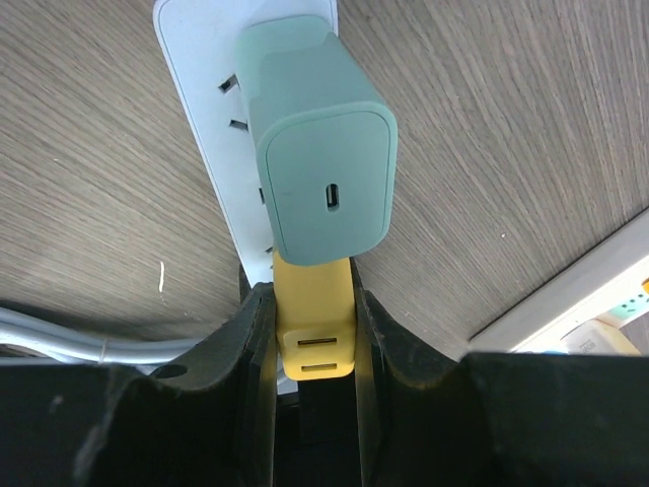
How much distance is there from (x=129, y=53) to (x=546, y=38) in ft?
0.537

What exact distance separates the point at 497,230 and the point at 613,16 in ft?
0.391

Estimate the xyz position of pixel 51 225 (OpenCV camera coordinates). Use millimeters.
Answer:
(-123, -9, 176)

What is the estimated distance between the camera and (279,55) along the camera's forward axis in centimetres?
9.9

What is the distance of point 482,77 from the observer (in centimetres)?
17.1

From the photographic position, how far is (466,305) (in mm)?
300

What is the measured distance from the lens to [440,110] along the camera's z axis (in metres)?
0.178

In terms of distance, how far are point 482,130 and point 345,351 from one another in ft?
0.424

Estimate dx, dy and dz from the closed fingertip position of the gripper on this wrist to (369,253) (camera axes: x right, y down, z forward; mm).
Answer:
(29, -14, 86)

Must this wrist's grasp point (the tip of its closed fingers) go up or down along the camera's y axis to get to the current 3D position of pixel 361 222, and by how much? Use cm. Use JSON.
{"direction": "up", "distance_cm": 2.4}

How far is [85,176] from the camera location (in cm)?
16.4

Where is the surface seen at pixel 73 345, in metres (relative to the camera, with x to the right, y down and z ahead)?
(-0.135, 0.053, 0.211)

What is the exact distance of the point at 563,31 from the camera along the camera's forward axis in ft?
0.538

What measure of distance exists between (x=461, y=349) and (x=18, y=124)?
1.108 ft

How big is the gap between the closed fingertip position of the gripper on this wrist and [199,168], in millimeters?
77

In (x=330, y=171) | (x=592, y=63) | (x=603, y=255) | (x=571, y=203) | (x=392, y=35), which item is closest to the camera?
(x=330, y=171)

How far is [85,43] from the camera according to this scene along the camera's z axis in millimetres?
131

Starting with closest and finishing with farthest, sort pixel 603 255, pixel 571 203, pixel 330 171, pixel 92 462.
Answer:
pixel 92 462 → pixel 330 171 → pixel 571 203 → pixel 603 255

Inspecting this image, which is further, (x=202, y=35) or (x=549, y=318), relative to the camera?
(x=549, y=318)

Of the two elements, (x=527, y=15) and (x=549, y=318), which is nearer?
(x=527, y=15)

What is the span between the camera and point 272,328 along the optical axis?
10.4cm

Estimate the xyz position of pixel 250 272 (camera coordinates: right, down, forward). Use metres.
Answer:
(-0.037, 0.013, 0.197)

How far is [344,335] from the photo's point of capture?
4.88 inches

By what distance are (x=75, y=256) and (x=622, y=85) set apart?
276 mm

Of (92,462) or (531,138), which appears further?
(531,138)

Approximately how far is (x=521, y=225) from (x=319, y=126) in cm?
20.8

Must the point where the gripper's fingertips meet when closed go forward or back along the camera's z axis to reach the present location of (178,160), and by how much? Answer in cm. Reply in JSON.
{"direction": "forward", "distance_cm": 1.9}
